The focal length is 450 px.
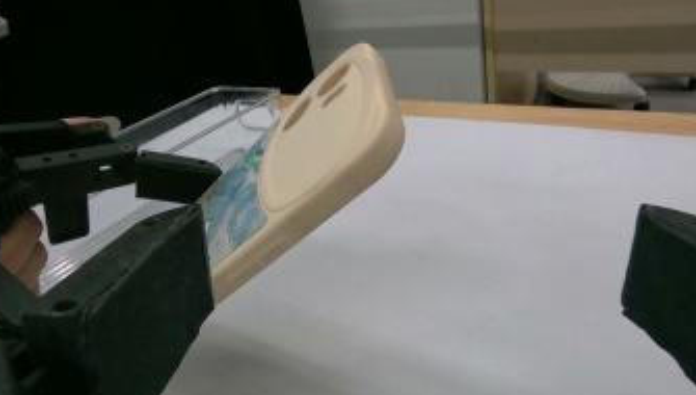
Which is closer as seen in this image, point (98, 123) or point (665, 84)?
point (98, 123)

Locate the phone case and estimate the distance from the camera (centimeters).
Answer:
[325, 146], 15.2 centimeters

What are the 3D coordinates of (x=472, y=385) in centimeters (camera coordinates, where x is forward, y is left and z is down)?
(21.2, -6.0, 9.0)

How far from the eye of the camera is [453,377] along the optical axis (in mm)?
218

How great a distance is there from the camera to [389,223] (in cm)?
34.2

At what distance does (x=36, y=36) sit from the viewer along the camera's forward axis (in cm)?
116.6

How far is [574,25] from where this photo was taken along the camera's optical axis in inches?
51.08

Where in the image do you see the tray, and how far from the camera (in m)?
[208, 109], 0.475 m

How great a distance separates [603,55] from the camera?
4.263ft

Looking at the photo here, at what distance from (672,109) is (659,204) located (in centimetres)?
177.3

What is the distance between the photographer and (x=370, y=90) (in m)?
0.15

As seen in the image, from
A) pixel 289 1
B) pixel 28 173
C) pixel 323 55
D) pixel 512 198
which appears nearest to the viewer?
pixel 28 173

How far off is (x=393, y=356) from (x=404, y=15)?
149.2 cm

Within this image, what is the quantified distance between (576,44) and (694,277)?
1.48 m

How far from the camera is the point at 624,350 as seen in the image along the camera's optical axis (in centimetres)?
21.0

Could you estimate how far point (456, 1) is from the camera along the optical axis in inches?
55.81

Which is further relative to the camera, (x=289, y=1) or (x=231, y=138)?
(x=289, y=1)

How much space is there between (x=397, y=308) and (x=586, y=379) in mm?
105

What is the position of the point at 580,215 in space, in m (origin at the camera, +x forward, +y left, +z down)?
(0.302, -0.161, 0.012)
